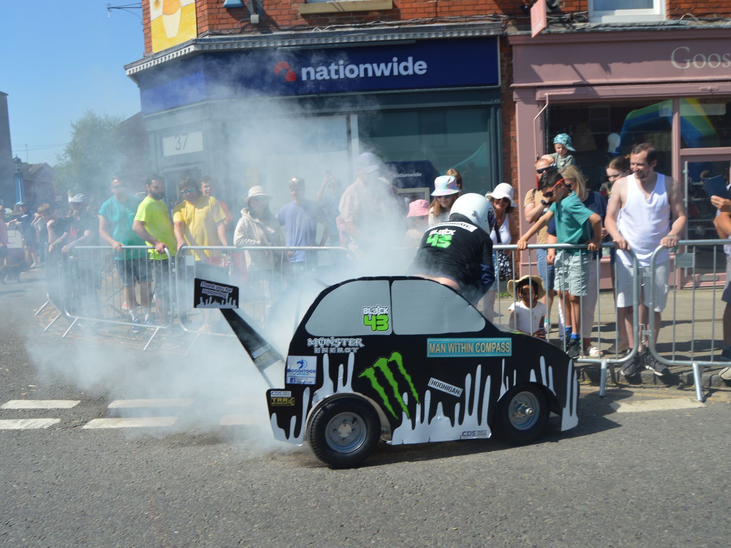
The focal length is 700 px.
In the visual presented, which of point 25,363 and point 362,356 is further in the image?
point 25,363

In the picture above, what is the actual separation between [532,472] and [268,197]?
4.68 m

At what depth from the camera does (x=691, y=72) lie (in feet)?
34.9

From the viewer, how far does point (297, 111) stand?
35.4ft

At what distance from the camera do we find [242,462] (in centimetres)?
409

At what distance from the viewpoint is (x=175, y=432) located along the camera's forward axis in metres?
4.73

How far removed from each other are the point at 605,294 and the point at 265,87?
5.86 m

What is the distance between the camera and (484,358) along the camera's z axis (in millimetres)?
4131

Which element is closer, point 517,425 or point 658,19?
point 517,425

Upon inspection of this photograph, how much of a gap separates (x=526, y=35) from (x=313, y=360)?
8.12 m

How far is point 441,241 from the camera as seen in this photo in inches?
180

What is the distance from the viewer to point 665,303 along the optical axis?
5805 mm

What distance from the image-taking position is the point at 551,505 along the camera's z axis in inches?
131

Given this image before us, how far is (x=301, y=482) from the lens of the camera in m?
3.75

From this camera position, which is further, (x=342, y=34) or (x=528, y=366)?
(x=342, y=34)

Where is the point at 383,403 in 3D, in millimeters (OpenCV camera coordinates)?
(104, 732, 3985)

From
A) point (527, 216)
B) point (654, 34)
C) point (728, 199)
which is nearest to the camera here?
point (728, 199)

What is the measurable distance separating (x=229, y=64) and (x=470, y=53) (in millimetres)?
3657

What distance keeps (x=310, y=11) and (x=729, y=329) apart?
7601 millimetres

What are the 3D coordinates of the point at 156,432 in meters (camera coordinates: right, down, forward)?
(-1.42, 1.08, 4.75)

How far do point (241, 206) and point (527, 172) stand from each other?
172 inches

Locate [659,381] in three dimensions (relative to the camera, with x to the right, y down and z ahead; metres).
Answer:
(2.35, 0.86, 5.67)

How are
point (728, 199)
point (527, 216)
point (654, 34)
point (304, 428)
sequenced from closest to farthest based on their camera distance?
point (304, 428)
point (728, 199)
point (527, 216)
point (654, 34)
